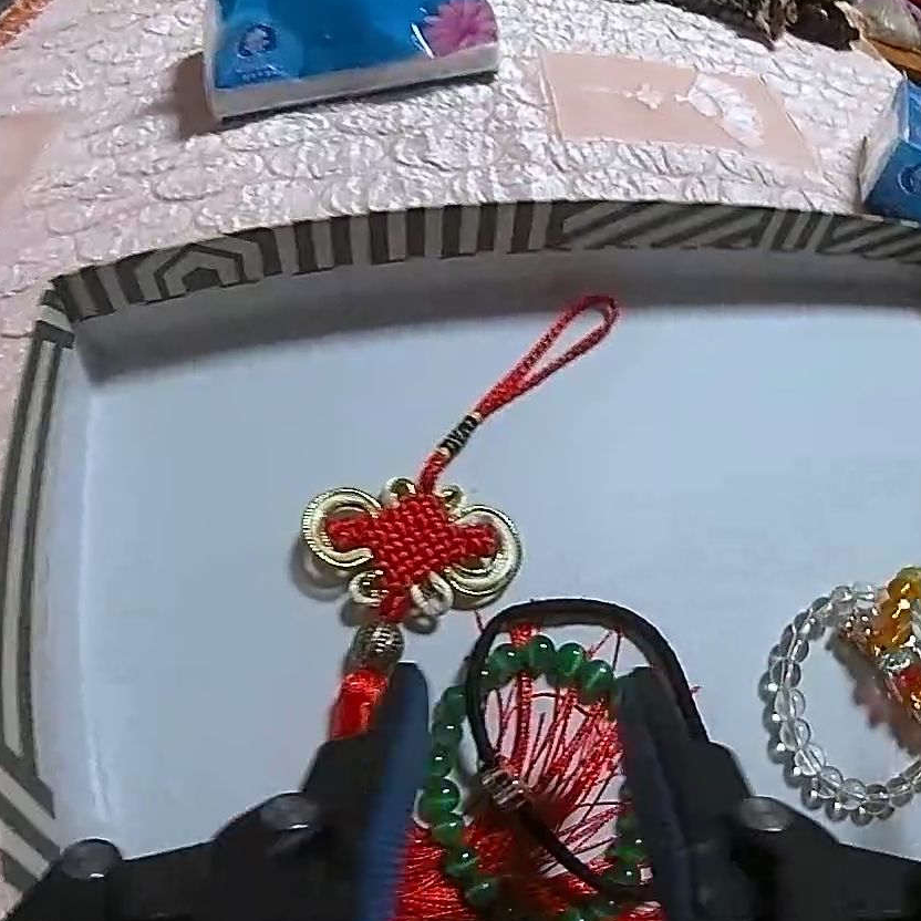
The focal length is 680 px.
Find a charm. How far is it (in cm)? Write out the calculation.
Pixel: (421, 554)
Endpoints: (322, 563), (515, 531)
Size in the image = sqrt((515 - 322)^2 + (563 - 531)^2) = 196 px
Real size ≈ 4.7 cm
Depth = focal length * real size / size in the image = 680 * 4.7 / 196 = 16.3 cm
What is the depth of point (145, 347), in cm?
17.3
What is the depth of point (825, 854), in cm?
6.9
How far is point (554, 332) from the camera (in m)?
0.198
